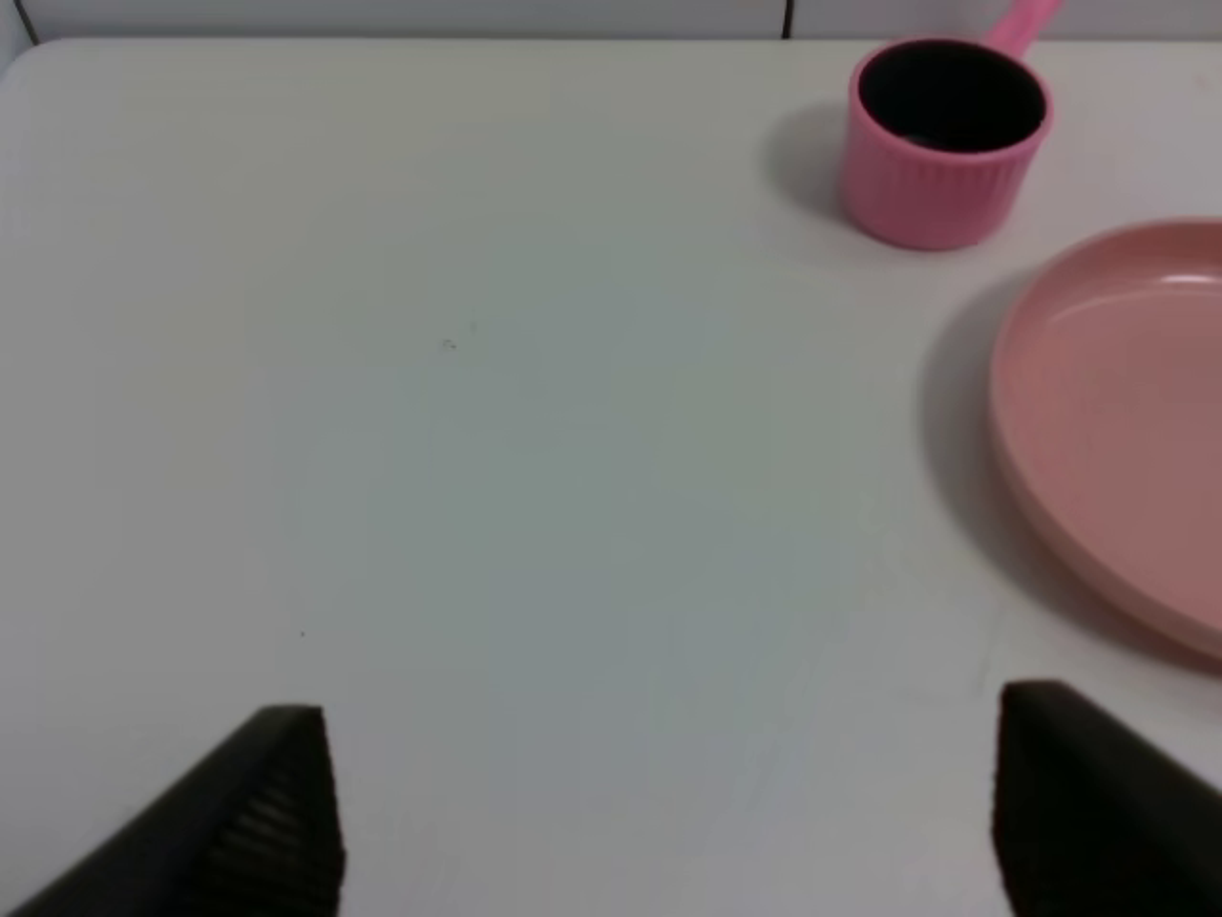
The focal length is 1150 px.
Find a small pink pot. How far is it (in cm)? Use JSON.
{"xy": [948, 115], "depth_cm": 56.6}
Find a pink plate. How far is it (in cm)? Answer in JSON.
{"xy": [1104, 400], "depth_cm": 48.1}
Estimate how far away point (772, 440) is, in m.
0.465
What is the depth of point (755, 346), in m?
0.500
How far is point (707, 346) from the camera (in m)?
0.498
